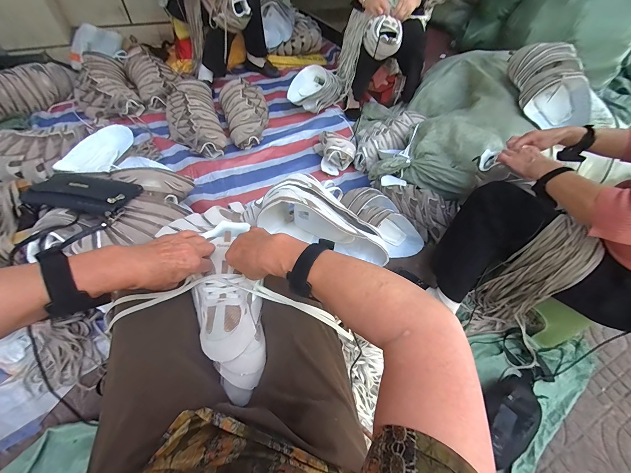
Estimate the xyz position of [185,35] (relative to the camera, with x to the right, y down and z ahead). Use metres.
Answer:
(-0.689, -1.070, 1.435)

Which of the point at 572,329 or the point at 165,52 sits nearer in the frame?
the point at 572,329

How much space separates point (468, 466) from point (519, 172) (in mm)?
806

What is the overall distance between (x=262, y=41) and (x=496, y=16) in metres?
1.475

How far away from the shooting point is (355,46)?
4.461 ft

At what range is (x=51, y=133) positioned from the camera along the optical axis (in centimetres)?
103.2

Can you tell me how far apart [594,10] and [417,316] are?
2.060 metres

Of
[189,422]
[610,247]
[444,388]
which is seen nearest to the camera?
[444,388]

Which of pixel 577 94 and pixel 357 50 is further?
pixel 357 50

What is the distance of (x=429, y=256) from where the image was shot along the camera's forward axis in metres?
0.992

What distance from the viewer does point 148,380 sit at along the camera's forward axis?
0.396m

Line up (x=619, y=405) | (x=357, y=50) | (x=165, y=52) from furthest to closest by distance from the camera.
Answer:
(x=165, y=52), (x=357, y=50), (x=619, y=405)

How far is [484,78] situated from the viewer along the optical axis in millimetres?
1052

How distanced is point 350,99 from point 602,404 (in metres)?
1.583

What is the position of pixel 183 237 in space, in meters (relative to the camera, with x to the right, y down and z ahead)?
(-0.202, 0.002, 0.413)

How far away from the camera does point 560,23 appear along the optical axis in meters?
1.436

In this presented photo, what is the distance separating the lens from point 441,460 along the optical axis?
164 mm

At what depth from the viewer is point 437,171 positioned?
1049 mm

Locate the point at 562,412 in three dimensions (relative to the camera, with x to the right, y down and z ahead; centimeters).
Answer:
(72.0, 51.1, 78.5)

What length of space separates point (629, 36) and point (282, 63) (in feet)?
6.055

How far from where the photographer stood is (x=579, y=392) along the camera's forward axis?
81.6cm

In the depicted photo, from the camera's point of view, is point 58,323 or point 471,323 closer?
point 58,323

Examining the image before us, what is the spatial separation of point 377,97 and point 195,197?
40.93 inches
